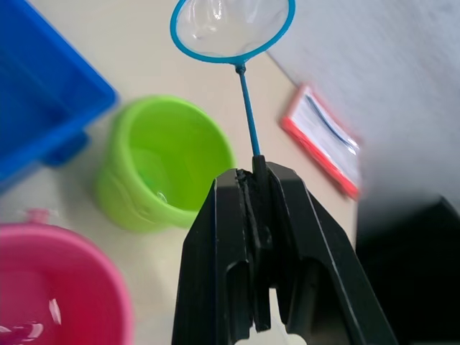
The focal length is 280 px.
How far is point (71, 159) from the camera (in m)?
0.244
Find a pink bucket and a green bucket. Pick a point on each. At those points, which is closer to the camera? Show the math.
Pink bucket: pixel (65, 295), depth ≈ 18.6 cm
Green bucket: pixel (146, 163), depth ≈ 27.4 cm
Compare the depths: 18.6 < 27.4
Closer: pink bucket
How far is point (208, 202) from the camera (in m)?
0.072
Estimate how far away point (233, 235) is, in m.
0.061
